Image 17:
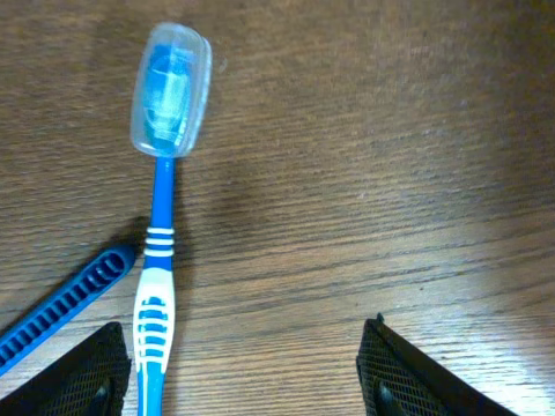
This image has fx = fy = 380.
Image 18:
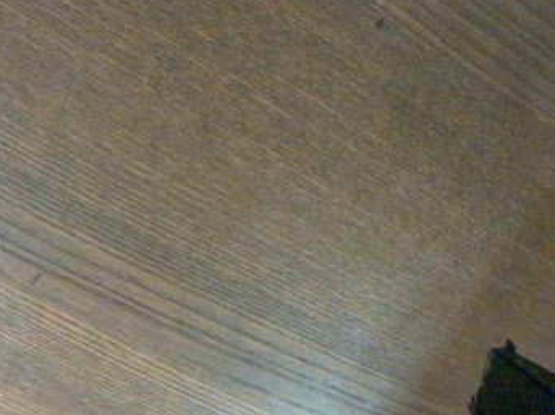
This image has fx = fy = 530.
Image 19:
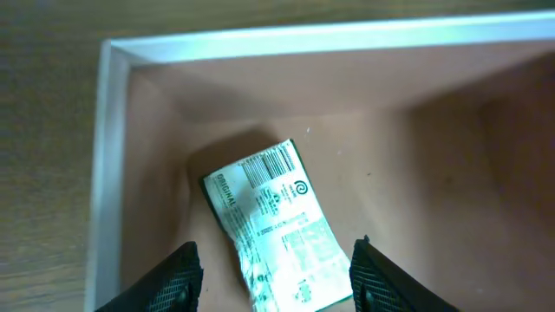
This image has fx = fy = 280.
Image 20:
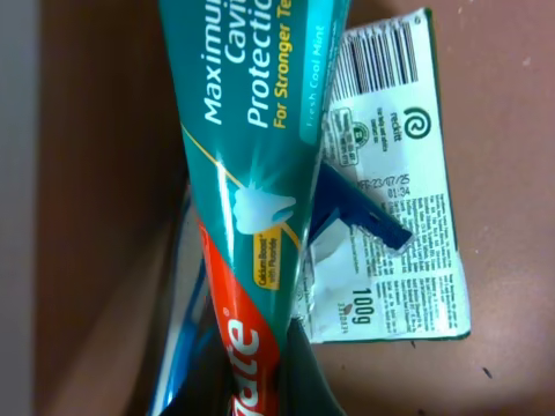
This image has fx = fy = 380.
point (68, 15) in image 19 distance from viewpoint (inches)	8
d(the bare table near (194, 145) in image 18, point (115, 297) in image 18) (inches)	3
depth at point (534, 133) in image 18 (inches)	10
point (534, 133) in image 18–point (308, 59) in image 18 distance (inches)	4
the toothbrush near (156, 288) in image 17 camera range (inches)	5
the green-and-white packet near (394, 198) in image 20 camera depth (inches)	4
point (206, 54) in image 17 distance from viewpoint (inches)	4
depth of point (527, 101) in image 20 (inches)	5
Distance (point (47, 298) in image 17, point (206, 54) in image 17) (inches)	4
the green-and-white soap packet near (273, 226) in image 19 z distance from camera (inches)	6
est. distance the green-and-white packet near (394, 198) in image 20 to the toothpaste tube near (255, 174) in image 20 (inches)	2
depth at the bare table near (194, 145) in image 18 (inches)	9
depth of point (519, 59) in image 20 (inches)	5
